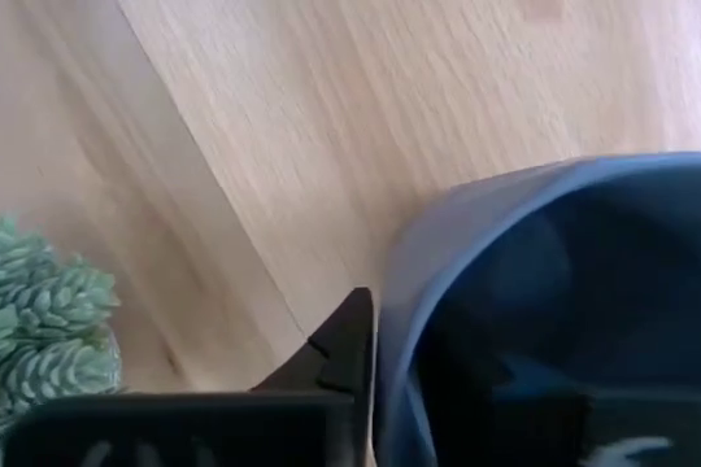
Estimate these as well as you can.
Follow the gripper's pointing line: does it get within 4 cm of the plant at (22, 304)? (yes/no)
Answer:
No.
